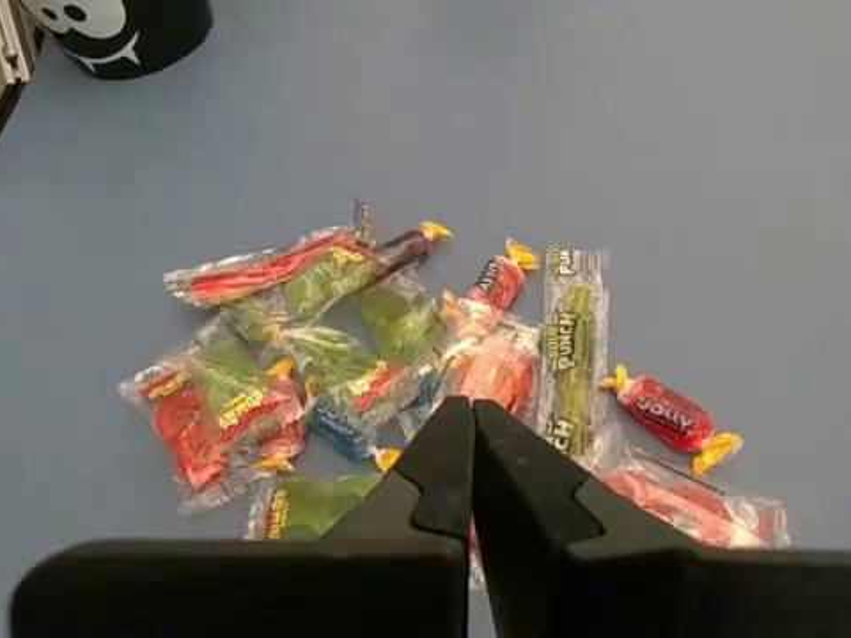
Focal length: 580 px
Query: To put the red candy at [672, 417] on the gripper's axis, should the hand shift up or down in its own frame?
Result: Down.
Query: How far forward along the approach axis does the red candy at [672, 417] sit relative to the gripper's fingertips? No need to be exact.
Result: Approximately 4 in.
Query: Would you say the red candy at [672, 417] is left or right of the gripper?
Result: Right.
